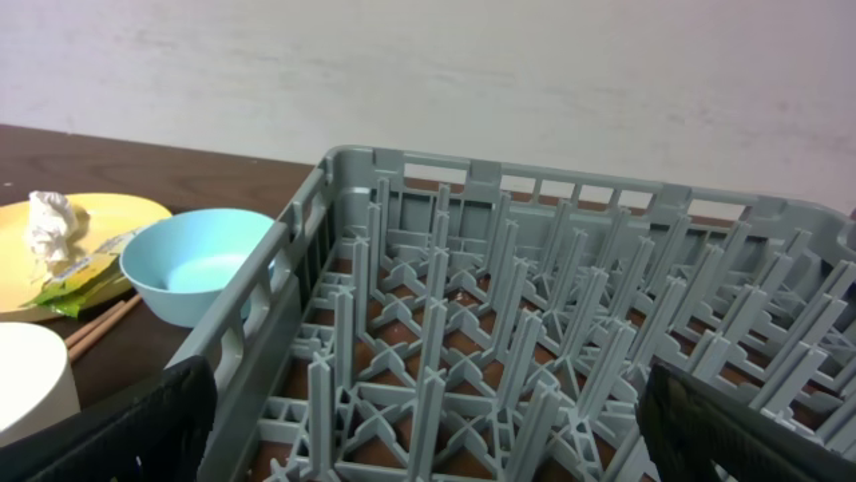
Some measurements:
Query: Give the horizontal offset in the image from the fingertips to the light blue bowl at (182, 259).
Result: left by 20.7cm
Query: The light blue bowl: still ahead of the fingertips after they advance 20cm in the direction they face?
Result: yes
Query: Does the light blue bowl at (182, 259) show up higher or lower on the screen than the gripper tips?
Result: higher
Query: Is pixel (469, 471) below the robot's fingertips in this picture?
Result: yes
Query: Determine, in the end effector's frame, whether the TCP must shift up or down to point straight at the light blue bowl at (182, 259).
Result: down
